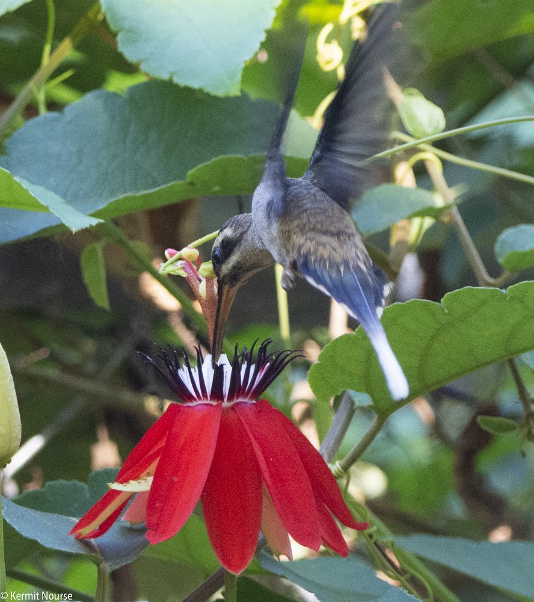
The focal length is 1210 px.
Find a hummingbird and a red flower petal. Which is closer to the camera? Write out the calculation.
Hummingbird: at (323, 206), depth ≈ 39.4 cm
Red flower petal: at (233, 496), depth ≈ 34.3 cm
Compare the depths: 34.3 < 39.4
Closer: red flower petal
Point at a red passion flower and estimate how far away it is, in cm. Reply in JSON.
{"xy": [227, 466], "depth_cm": 34.7}
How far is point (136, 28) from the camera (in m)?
0.453
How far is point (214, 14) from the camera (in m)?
0.450
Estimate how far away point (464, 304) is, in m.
0.366
